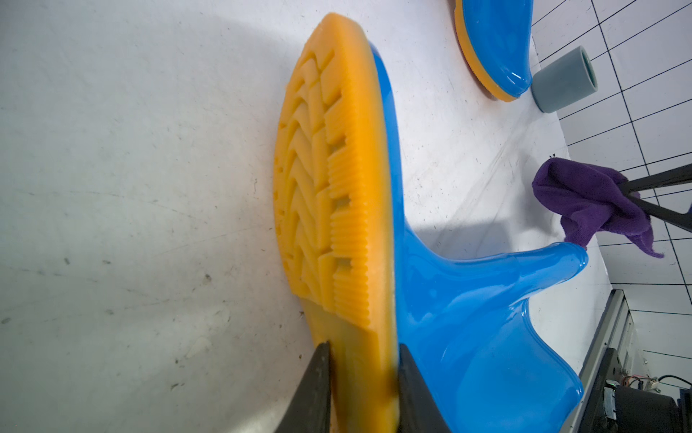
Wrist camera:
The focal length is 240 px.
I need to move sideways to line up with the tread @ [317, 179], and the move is 11 mm left.
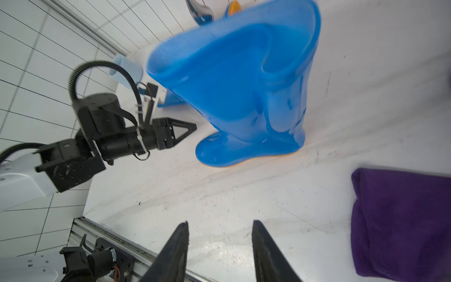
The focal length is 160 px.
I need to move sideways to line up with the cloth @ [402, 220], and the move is 261 mm right.
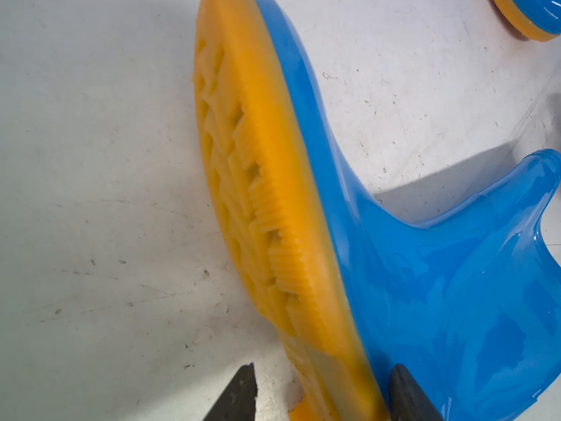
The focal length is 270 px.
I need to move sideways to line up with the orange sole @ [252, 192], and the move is 16 mm left.
